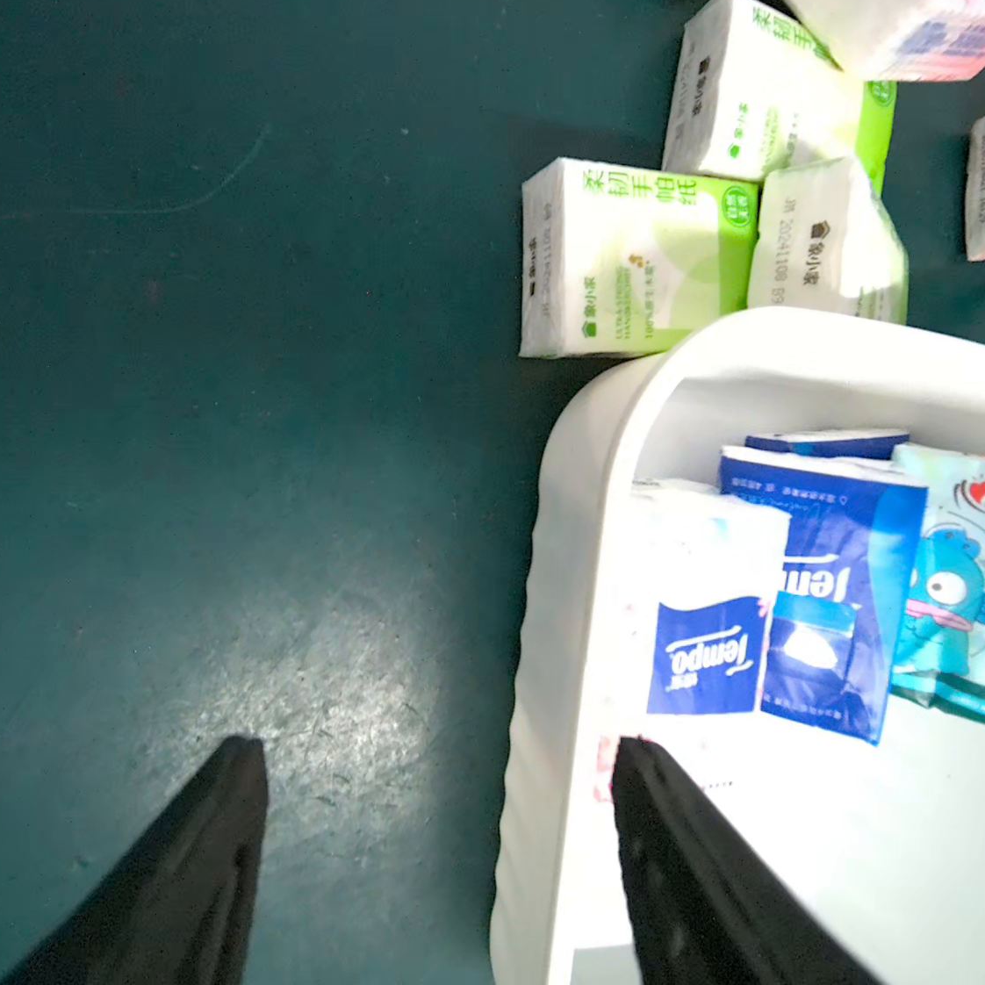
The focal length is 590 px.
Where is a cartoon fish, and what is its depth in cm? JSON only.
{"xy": [952, 602], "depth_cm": 16.4}
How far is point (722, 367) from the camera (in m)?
0.156
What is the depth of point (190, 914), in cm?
6.8
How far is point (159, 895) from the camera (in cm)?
6.3
